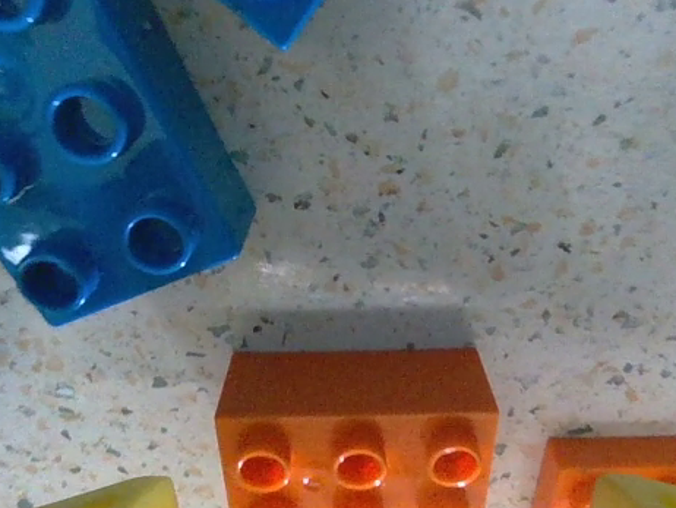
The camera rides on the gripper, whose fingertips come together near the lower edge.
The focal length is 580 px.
> Distance from the jaw tips to the orange lego seen at column 356, row 448 along the approach axis?
0.2 inches.
> Where is the orange lego seen at column 356, row 448 vertically relative to where my hand is pointing, in the wrist camera image?
Up 0.3 inches.
> The gripper needs to line up with the orange lego seen at column 356, row 448; what side-to-side move does that take?
Left 0.2 inches.
